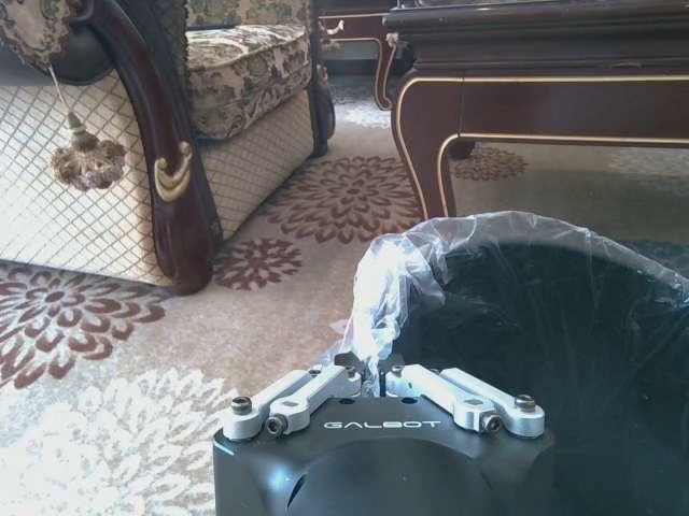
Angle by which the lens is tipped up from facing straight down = 56 deg
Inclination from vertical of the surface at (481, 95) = 1 deg
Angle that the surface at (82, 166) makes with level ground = 39 deg
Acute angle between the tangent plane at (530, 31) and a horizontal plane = 52 deg
